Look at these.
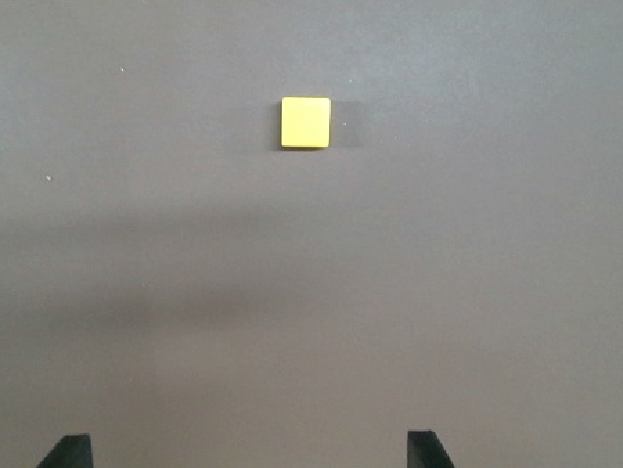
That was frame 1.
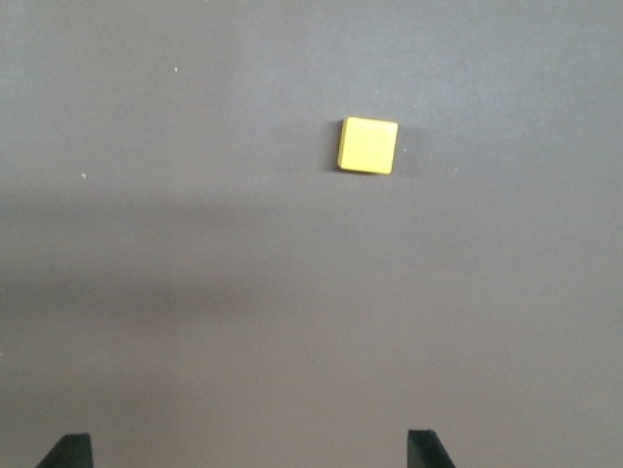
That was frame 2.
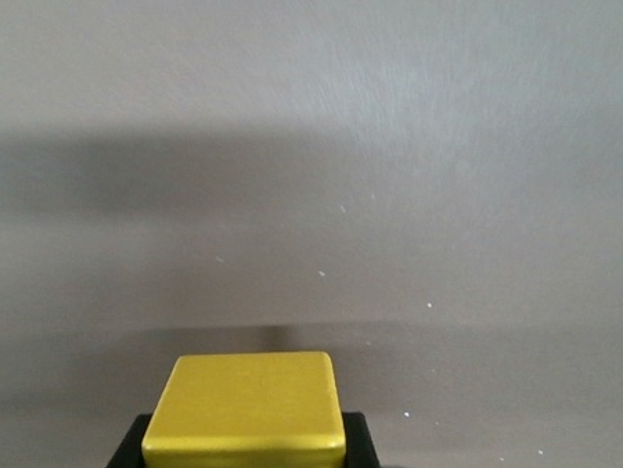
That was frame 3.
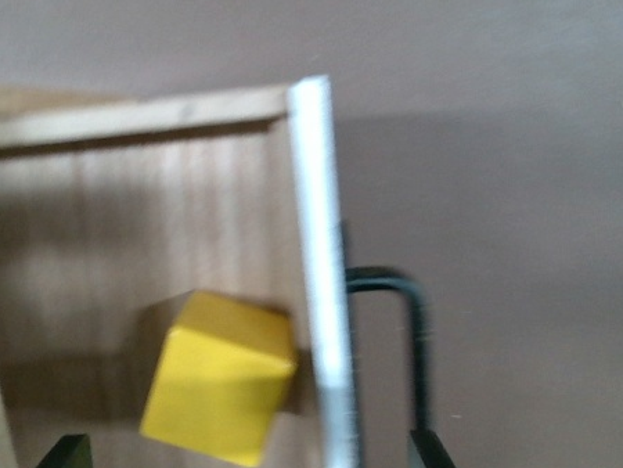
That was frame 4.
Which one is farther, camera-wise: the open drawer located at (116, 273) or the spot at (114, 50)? The spot at (114, 50).
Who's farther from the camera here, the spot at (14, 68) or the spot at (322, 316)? The spot at (14, 68).
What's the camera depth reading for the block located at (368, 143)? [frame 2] 53 cm.
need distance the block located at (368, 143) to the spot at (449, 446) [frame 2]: 37 cm.
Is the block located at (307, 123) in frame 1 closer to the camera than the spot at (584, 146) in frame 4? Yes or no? No.
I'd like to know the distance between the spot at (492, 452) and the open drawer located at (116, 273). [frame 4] 31 cm.
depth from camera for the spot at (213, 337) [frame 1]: 65 cm.
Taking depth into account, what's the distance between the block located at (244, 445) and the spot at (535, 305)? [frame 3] 13 cm.
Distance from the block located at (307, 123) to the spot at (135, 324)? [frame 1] 32 cm.
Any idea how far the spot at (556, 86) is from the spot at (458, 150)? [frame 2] 12 cm.
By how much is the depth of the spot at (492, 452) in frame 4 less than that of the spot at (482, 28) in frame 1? 20 cm.
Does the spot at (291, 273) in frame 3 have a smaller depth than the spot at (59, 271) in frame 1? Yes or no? Yes.
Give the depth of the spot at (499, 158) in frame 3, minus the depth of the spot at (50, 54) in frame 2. -35 cm.
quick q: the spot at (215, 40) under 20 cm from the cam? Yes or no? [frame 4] No.
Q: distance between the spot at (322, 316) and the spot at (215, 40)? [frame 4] 24 cm.
